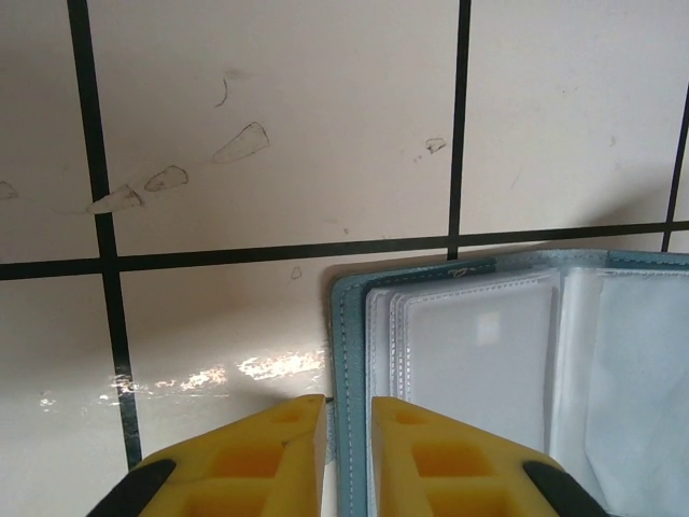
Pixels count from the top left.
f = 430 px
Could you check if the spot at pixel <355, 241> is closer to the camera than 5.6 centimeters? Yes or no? No
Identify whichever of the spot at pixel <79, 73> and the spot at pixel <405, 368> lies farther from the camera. spot at pixel <405, 368>
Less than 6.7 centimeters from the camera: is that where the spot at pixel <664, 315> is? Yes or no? No
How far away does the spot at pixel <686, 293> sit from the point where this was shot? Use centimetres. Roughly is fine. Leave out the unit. 14
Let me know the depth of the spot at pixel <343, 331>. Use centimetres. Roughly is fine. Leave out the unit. 13
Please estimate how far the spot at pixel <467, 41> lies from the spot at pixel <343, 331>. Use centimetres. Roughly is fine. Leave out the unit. 9
